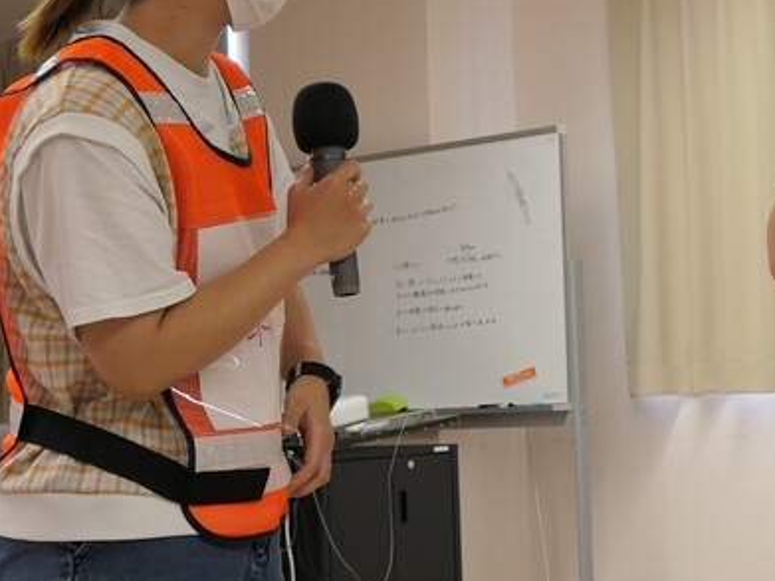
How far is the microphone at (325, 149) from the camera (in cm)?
167.0
